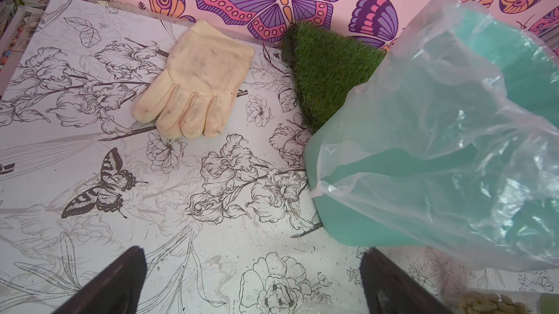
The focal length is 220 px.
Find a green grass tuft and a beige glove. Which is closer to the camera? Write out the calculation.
Green grass tuft: at (331, 62), depth ≈ 49.2 cm
Beige glove: at (191, 93), depth ≈ 37.2 cm
Compare the depths: 37.2 < 49.2
Closer to the camera: beige glove
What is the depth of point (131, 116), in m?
0.330
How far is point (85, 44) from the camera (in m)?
0.353
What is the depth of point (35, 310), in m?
0.216
